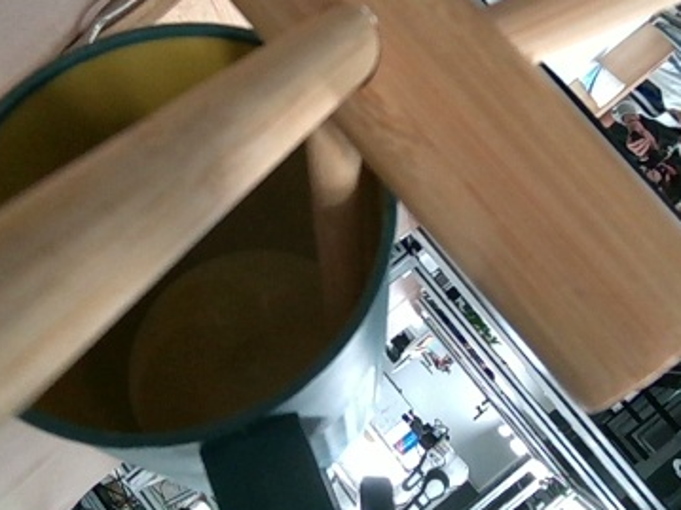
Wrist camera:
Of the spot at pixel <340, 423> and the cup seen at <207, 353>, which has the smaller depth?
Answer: The spot at pixel <340, 423>.
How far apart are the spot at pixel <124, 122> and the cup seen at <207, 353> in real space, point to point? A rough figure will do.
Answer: Approximately 6 centimeters.
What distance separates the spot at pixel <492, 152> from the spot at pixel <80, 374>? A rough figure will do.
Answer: Approximately 11 centimeters.
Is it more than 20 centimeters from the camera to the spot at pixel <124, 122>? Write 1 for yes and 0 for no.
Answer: 0
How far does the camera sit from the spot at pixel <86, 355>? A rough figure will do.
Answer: Approximately 17 centimeters.
